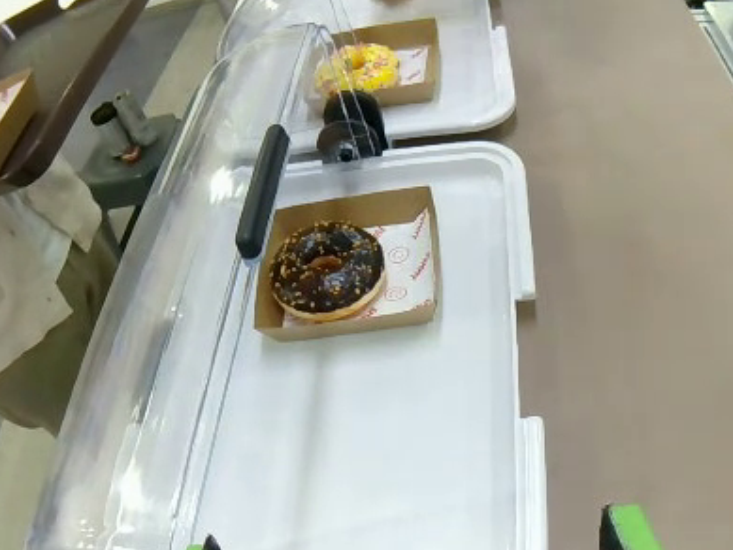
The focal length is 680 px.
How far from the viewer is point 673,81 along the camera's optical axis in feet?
2.147

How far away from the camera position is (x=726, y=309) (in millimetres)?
471

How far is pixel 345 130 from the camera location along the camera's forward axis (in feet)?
1.961

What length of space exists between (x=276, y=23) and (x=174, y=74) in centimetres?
229.7

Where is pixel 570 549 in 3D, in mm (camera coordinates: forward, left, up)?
(385, -127, -167)

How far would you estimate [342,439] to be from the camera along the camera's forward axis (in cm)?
46.3

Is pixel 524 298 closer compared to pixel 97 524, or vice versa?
pixel 97 524

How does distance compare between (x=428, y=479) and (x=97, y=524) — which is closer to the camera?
(x=97, y=524)

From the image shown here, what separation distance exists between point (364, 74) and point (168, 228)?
403 millimetres

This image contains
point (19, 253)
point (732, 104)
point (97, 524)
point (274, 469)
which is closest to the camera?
point (97, 524)

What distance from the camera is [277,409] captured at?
48.9cm

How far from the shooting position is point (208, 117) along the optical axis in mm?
422

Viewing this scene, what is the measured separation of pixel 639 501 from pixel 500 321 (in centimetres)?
16.7

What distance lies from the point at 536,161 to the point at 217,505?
405 mm

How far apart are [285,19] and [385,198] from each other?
17.1 cm

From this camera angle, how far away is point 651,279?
50.3 cm

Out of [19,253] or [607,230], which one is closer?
[607,230]

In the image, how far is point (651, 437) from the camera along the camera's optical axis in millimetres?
421

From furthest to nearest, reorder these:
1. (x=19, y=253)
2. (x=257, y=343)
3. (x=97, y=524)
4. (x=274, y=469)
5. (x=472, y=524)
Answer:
(x=19, y=253) > (x=257, y=343) > (x=274, y=469) > (x=472, y=524) > (x=97, y=524)

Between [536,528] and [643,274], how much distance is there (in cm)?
23.3

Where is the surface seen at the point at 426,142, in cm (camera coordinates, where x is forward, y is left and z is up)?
(64.6, -5.8, 12.8)

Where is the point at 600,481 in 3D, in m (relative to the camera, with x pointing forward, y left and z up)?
(0.410, -0.152, -0.131)

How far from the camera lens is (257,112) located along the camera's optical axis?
1.345ft
